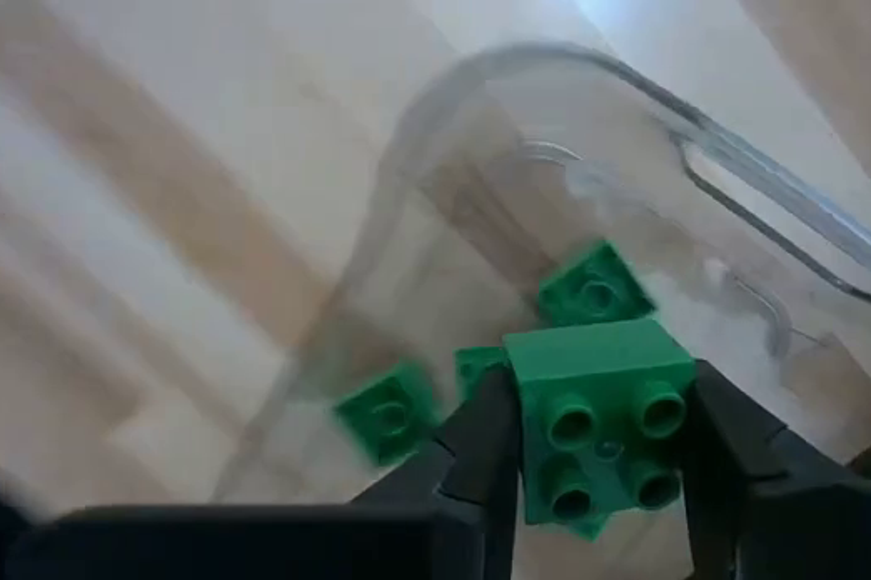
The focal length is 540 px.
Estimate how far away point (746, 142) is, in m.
0.207
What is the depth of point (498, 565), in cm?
7.7
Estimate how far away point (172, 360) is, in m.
0.236
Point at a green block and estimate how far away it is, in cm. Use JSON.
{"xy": [598, 417], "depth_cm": 8.8}
